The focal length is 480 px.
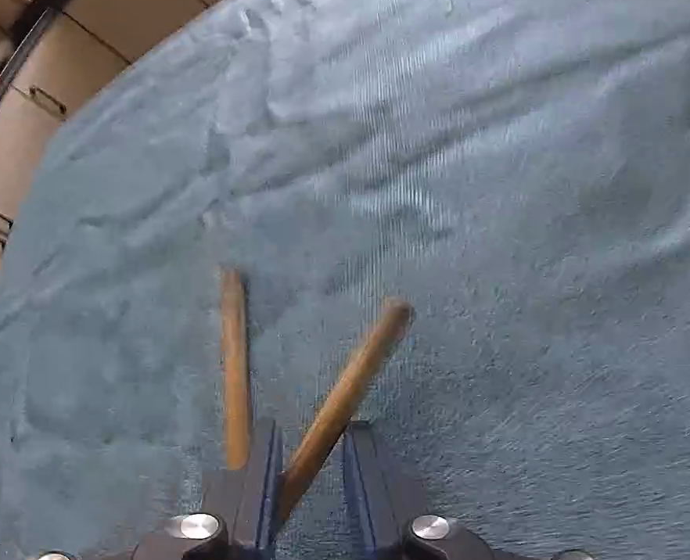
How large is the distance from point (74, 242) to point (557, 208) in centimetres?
27.5

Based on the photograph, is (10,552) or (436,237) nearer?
(436,237)

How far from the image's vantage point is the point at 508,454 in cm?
10.3

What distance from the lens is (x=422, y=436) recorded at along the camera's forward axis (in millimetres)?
116

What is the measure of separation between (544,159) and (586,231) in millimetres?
27

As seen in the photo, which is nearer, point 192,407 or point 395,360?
point 395,360

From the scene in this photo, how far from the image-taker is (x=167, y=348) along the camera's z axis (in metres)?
0.179

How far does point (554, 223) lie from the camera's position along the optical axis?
12.1 centimetres

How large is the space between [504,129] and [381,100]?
0.177ft

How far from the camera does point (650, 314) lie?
98 millimetres

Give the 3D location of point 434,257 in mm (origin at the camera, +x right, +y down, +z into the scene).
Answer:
(26, -6, 136)

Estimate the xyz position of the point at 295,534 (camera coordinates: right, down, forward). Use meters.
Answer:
(-0.013, 0.071, 0.120)

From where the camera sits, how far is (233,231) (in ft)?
0.615

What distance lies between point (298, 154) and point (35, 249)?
9.79 inches

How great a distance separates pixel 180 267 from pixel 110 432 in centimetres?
7.7

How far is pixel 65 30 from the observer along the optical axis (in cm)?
112.2

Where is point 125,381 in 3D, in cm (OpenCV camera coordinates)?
(-9.3, 4.2, 18.6)

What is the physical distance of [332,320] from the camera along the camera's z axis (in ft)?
0.476

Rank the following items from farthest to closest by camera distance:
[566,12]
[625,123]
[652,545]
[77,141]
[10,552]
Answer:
[77,141] → [10,552] → [566,12] → [625,123] → [652,545]

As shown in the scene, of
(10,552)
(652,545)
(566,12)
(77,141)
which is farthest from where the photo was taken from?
(77,141)

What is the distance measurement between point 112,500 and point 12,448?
0.118 metres

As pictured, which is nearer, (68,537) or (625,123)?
(625,123)

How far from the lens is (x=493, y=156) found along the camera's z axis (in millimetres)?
139
